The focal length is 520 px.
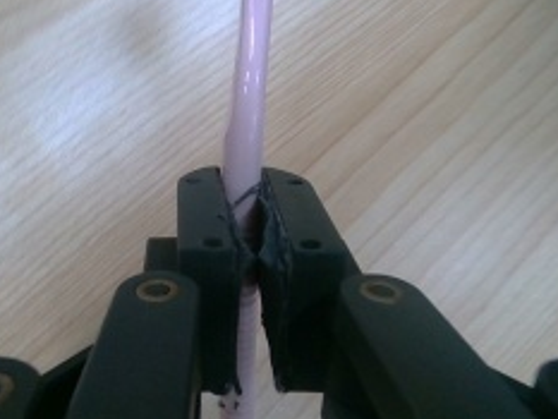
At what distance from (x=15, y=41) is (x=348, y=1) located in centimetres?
10.3

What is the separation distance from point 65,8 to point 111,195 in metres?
0.055

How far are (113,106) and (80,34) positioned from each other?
23 millimetres

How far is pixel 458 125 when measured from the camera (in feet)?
0.605

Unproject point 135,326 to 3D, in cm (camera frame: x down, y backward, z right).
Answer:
(1.6, -6.6, -1.9)

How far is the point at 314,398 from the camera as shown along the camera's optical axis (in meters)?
0.165

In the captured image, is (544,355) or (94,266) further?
(544,355)

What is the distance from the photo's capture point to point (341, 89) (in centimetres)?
17.0

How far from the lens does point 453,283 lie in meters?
0.183

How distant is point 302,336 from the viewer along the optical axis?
0.085m

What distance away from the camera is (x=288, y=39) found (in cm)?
16.5

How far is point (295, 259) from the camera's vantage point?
0.268 feet

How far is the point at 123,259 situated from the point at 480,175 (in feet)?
0.401

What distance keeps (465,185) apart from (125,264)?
11.6 centimetres

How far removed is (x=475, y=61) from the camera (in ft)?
0.614

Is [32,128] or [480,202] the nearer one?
[32,128]

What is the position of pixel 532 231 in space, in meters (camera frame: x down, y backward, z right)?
(0.008, -0.193, 0.087)

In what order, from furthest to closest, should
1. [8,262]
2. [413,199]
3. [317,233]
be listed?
1. [413,199]
2. [8,262]
3. [317,233]

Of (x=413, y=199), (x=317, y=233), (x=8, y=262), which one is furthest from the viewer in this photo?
(x=413, y=199)

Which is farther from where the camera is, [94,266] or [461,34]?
[461,34]

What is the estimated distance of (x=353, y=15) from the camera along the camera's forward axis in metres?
0.172

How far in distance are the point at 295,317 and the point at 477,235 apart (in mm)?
120

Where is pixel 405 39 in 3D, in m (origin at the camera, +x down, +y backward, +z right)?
(-0.056, -0.179, 0.041)
